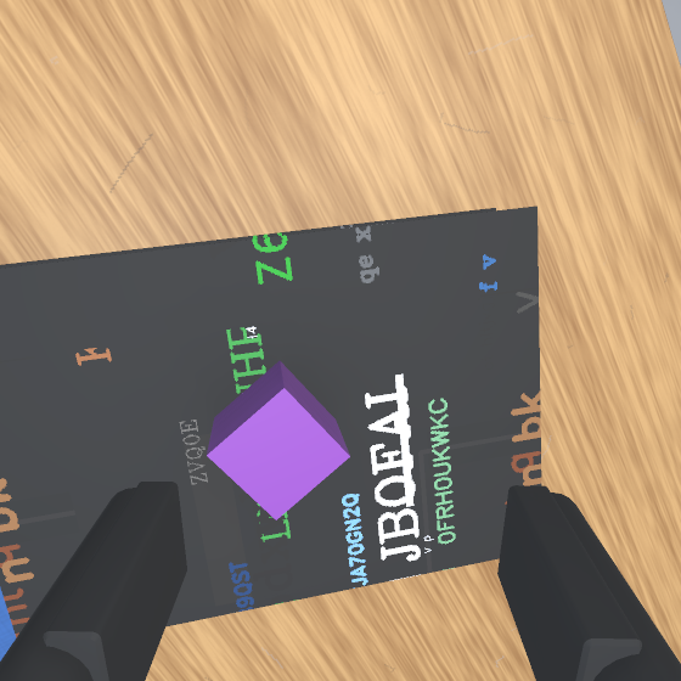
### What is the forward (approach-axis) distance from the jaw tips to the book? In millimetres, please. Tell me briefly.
Along the tool axis, the book sits beyond the tool tip by 82 mm.

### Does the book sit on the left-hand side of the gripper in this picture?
yes

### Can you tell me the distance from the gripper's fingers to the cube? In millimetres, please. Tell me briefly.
Straight-line range from the fingertips to the cube: 60 mm.

